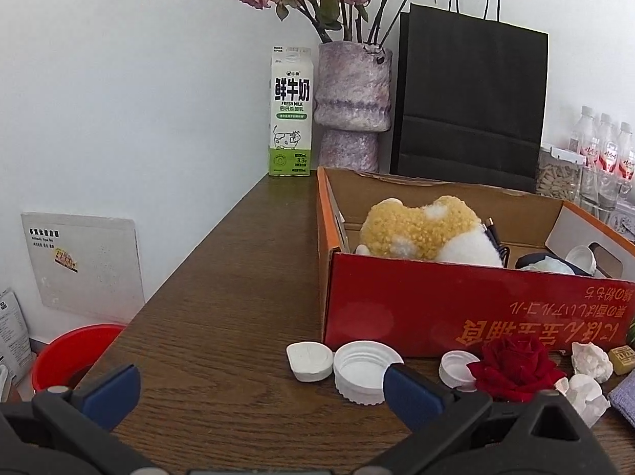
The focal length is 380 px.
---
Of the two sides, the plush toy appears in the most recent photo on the right.
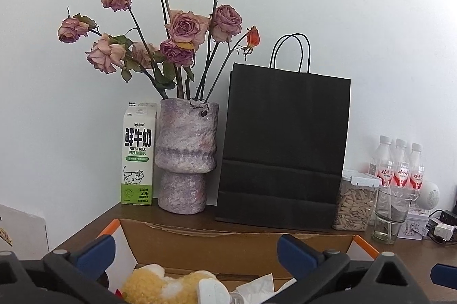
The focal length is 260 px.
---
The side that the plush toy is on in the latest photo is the left.
